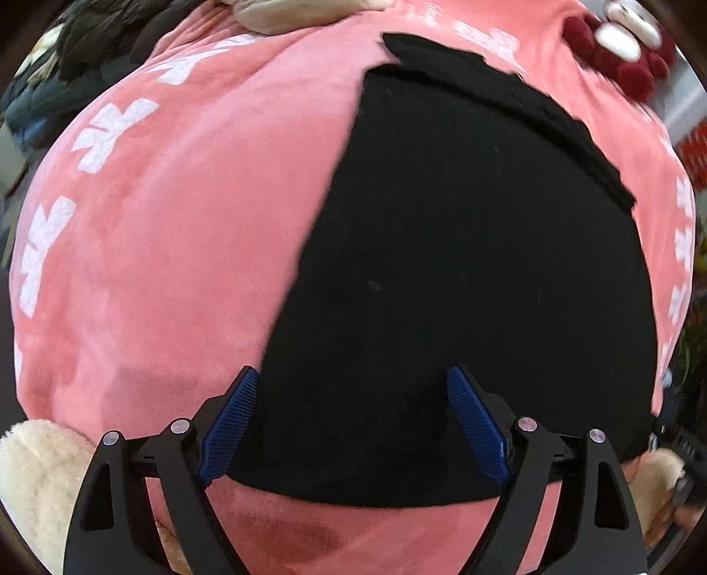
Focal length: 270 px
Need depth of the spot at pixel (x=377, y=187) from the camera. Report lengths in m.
0.139 m

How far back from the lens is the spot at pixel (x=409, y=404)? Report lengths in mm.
115 mm

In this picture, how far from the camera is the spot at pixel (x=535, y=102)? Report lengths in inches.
9.5 in

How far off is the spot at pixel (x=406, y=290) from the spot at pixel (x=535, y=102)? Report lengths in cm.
36.7 cm

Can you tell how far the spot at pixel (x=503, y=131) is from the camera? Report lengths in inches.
7.2 in

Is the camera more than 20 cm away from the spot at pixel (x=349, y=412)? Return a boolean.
false

